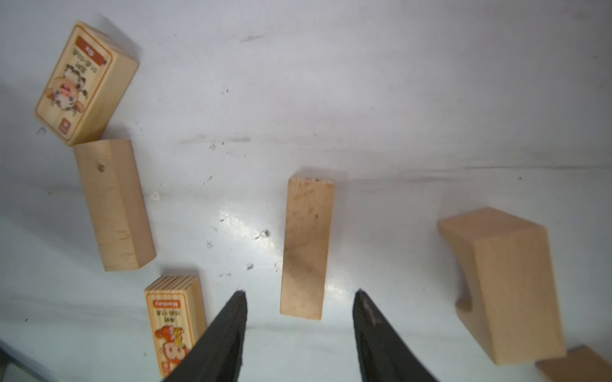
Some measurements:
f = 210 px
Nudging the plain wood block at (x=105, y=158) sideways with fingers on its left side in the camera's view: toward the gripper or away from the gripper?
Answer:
Toward the gripper
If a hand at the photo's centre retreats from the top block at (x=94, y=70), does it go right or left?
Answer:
Right
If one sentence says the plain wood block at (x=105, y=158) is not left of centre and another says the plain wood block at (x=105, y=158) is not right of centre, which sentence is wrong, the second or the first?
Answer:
The first
